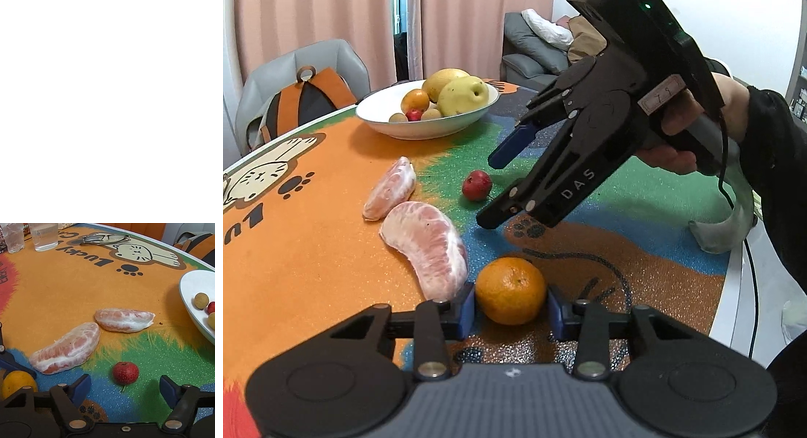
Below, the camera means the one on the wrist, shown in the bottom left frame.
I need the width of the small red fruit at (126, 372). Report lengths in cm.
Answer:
~2.7 cm
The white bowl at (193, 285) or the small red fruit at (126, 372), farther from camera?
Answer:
The white bowl
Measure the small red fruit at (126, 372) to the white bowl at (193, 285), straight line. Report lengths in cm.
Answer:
~19.7 cm
